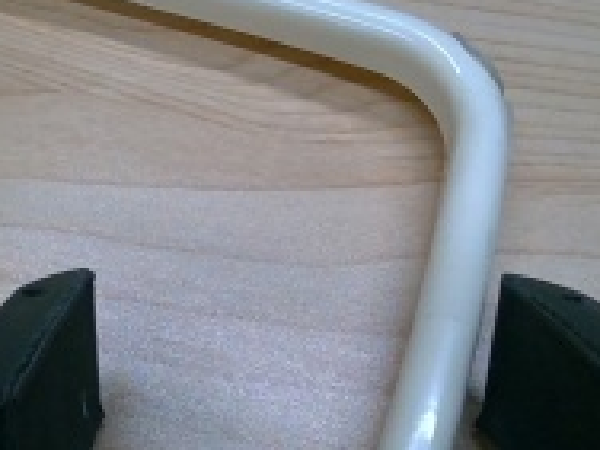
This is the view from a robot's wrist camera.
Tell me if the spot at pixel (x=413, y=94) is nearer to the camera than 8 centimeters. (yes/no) no
